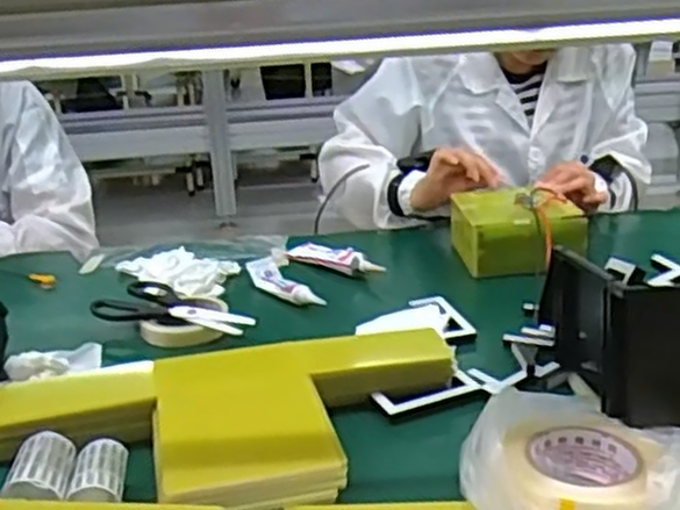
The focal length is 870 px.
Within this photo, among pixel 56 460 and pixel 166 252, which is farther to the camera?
pixel 166 252

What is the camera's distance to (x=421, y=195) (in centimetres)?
119.0

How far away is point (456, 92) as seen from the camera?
1.300 m

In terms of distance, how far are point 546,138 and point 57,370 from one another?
0.794 metres

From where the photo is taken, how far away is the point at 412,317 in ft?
3.173

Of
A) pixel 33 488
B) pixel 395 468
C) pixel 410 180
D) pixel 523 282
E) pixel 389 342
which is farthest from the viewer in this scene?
pixel 410 180

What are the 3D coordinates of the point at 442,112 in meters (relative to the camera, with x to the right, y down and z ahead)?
(0.153, -0.214, 1.305)

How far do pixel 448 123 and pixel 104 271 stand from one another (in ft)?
1.791

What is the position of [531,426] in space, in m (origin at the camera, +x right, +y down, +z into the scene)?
(0.149, 0.134, 0.675)

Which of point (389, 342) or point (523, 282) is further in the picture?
point (523, 282)

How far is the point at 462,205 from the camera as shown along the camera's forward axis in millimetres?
1136

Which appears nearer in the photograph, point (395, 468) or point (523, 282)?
point (395, 468)

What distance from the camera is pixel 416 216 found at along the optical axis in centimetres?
123.1

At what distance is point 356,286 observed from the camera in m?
1.115

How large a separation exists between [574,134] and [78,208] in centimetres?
78.3

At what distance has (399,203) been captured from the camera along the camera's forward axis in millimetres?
1242

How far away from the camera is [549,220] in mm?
1054

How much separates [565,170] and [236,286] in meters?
0.458

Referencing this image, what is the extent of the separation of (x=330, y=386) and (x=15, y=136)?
78.6 centimetres

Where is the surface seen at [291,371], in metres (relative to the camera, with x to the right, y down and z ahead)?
(-0.045, 0.106, 0.793)

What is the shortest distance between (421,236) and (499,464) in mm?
647

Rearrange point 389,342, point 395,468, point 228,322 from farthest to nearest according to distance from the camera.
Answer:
point 228,322 > point 389,342 > point 395,468

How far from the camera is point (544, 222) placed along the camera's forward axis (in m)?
1.050
